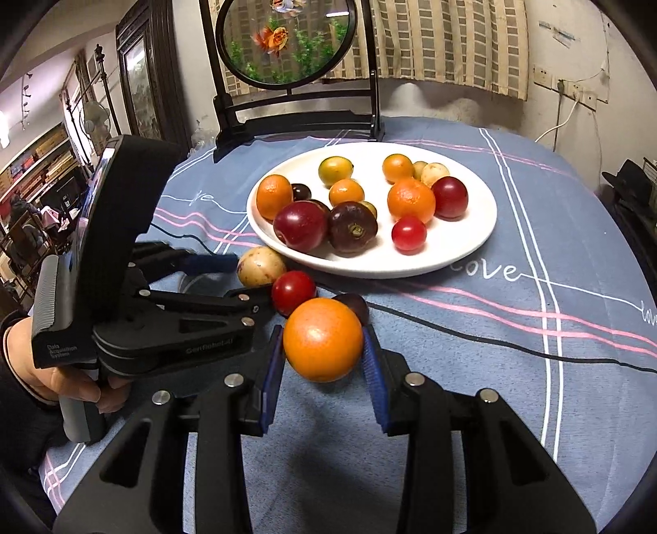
(1) Distance of the spot at pixel (167, 167) from camera < 7 inches? Answer yes or no.
Solution: Yes
(2) closer one? the spot at pixel (211, 282) / the spot at pixel (470, 308)
Use a full sentence.
Solution: Looking at the spot at pixel (211, 282) and the spot at pixel (470, 308), what sits nearer the lens is the spot at pixel (470, 308).
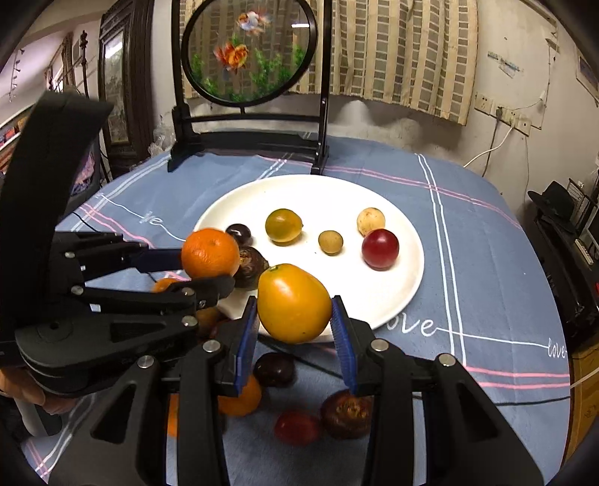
(3) Distance of the spot at pixel (327, 227) from camera < 20 inches? Answer yes or no.
Solution: Yes
(4) closer one? the spot at pixel (361, 272) / the spot at pixel (127, 183)
Use a full sentence.
Solution: Looking at the spot at pixel (361, 272) and the spot at pixel (127, 183), what sits nearer the lens is the spot at pixel (361, 272).
